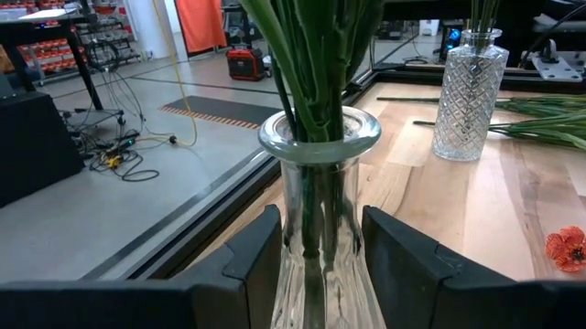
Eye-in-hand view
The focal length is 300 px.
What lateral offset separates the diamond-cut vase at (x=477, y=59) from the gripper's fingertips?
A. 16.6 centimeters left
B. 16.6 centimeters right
B
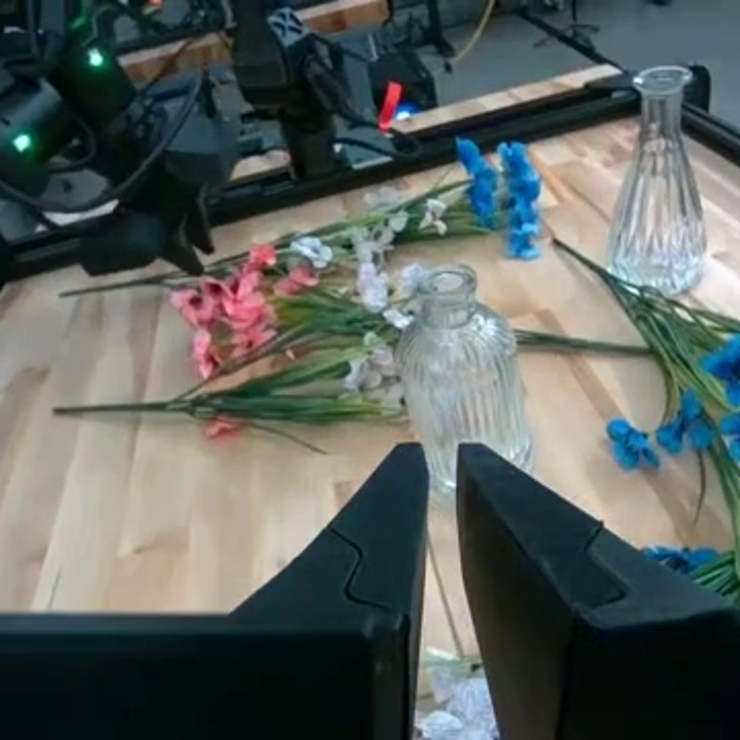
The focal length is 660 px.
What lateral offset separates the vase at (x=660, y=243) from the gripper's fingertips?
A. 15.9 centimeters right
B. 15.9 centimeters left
A
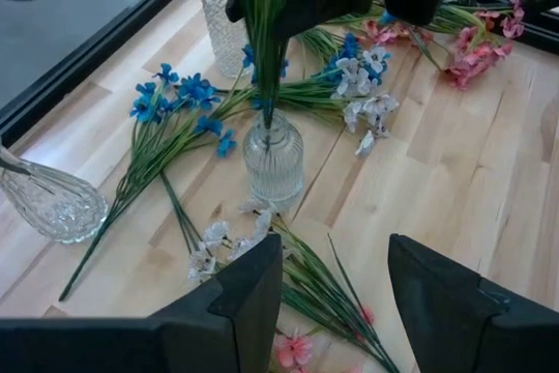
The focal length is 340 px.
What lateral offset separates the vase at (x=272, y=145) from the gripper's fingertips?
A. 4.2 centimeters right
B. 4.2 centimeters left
B
